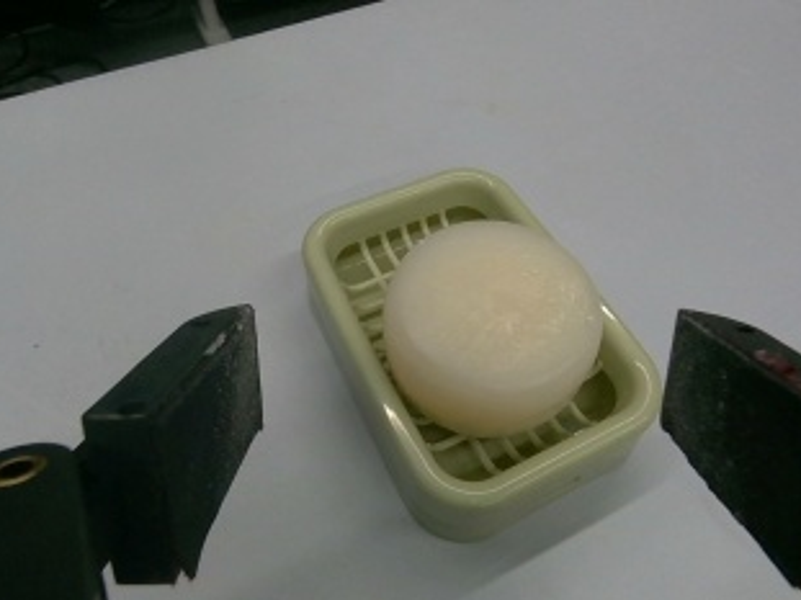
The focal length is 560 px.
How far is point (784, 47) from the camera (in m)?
0.330
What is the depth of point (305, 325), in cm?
21.9
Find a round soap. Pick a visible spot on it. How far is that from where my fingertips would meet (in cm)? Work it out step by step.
Where the fingertips would meet: pixel (454, 346), depth ≈ 11.4 cm
Round soap: pixel (493, 323), depth ≈ 15.9 cm
Ahead = object depth − fingertip depth = 15.9 − 11.4 = 4.5 cm
Right of the fingertips ≈ 1.5 cm
Down from the fingertips ≈ -0.4 cm
Distance = √(ahead² + right² + down²) = √(4.5² + 1.5² + (-0.4)²) = 4.8 cm
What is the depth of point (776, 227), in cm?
25.1
